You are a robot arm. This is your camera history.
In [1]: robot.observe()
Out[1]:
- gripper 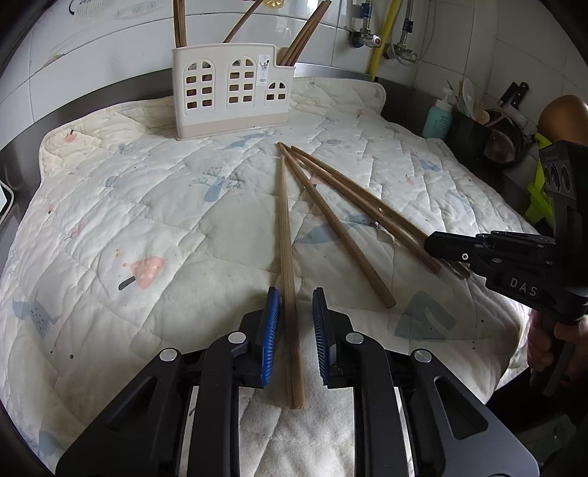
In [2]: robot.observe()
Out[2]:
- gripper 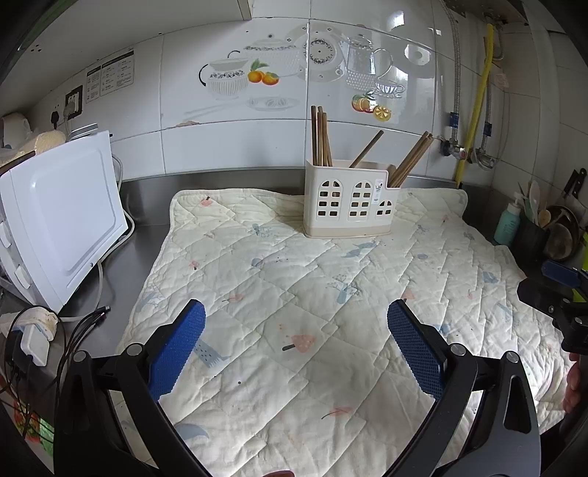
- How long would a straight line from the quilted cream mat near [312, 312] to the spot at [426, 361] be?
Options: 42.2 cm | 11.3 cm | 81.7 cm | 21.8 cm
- 21.8 cm
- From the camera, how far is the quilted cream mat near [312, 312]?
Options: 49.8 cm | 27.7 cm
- 27.7 cm
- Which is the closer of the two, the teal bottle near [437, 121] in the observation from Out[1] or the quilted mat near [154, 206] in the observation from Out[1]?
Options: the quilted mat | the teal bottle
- the quilted mat
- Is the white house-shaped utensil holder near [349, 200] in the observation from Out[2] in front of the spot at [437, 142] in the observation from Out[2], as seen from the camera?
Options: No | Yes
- Yes
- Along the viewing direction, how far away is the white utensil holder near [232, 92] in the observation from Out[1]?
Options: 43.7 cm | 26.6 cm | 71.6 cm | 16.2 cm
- 26.6 cm
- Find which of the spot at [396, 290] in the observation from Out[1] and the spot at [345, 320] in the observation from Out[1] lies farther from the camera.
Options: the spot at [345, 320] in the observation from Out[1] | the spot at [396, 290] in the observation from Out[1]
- the spot at [396, 290] in the observation from Out[1]
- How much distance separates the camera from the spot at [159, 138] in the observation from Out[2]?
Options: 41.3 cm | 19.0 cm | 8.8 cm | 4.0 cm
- 41.3 cm
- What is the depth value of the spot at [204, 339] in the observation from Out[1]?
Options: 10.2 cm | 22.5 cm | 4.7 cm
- 10.2 cm
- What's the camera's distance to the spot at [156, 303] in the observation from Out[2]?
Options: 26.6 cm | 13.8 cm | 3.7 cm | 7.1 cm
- 26.6 cm
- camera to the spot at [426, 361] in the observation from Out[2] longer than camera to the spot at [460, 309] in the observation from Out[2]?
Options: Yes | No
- No
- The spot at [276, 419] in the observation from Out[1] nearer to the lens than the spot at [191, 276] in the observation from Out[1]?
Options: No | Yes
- Yes
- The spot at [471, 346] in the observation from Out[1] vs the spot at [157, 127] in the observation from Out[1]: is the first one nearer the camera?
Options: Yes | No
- Yes
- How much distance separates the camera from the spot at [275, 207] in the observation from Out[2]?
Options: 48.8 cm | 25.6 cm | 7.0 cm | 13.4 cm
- 48.8 cm
